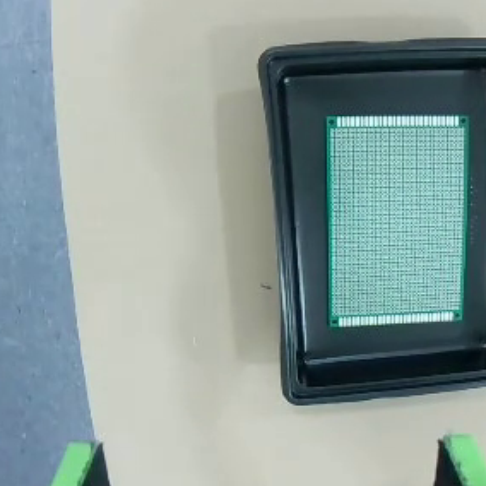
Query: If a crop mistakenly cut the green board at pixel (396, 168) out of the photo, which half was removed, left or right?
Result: right
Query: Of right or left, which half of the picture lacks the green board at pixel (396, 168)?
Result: left
